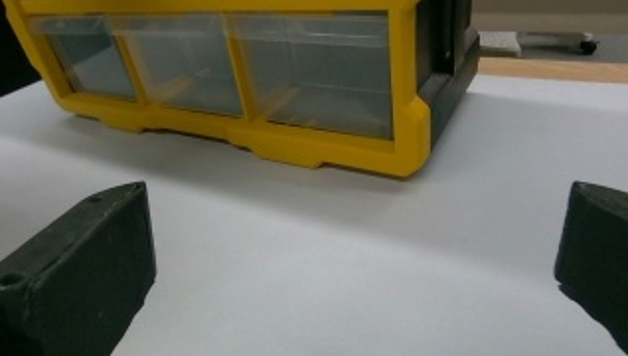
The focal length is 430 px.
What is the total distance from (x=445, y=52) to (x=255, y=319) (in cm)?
20.3

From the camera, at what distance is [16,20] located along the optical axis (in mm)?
399

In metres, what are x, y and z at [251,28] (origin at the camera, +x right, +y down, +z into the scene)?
(-0.039, -0.093, 0.265)

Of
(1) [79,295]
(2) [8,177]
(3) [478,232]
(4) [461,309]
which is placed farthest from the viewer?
(2) [8,177]

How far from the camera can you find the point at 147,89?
1.220 feet

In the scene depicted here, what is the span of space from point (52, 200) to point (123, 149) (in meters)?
0.073

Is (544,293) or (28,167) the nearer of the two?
(544,293)

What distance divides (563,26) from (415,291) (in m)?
1.385

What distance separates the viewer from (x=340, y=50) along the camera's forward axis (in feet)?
0.837

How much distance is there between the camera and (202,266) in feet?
0.786

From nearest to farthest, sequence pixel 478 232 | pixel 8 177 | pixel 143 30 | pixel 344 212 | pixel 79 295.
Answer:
pixel 79 295 → pixel 478 232 → pixel 344 212 → pixel 143 30 → pixel 8 177

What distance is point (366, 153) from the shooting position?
27.1 cm

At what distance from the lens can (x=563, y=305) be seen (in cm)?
18.6

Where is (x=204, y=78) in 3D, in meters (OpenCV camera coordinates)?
(-0.085, -0.077, 0.331)

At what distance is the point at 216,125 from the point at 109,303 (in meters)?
0.270

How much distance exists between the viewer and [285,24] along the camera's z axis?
0.252m

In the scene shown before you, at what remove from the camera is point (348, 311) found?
0.200 meters

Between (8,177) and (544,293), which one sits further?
(8,177)

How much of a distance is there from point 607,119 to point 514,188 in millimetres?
111

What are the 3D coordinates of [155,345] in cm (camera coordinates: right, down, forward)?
(-7.4, 7.8, 20.1)

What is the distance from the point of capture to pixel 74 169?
357mm

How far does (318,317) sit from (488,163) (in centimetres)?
15.6

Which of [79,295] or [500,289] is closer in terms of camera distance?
[79,295]
